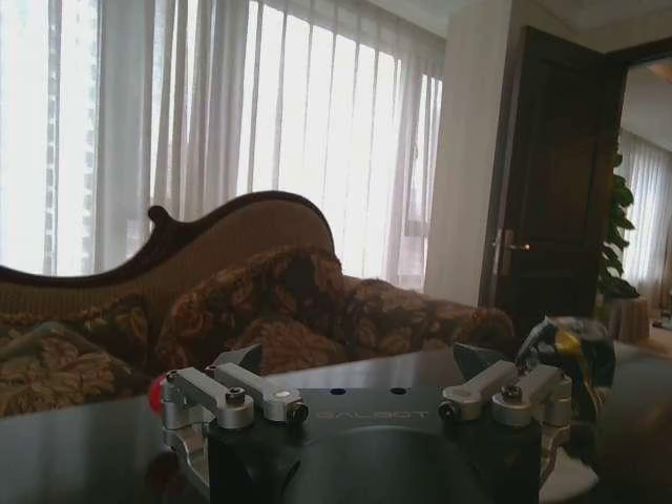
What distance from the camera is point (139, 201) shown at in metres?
2.024

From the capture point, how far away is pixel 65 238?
6.077 ft

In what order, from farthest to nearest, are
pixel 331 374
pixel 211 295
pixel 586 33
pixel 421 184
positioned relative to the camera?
pixel 421 184
pixel 586 33
pixel 211 295
pixel 331 374

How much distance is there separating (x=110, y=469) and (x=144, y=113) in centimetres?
206.7

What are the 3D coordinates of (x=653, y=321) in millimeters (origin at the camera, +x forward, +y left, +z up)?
(4711, -3642, -758)

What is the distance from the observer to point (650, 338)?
13.546 feet

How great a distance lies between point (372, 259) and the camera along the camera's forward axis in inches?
115.56

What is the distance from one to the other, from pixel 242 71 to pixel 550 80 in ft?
5.343

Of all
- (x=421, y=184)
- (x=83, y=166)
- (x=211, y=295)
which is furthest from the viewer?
(x=421, y=184)

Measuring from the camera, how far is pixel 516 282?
2.179m

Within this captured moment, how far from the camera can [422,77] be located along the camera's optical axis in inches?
119.88

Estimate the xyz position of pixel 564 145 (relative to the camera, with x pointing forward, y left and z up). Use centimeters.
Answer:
(218.7, -121.0, 58.9)

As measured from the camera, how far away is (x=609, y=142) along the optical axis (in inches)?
90.80

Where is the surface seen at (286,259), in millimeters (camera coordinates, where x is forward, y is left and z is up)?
(1555, 191, -14)

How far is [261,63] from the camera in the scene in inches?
92.06

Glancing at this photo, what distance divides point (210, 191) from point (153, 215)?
2.437 feet

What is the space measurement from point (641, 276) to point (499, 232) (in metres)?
3.431

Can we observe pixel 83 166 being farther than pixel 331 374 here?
Yes

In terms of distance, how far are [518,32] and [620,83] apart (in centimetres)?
67.1

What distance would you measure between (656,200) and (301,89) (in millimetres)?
4008

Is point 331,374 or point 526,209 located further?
point 526,209

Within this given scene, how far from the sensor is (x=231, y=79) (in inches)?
88.54
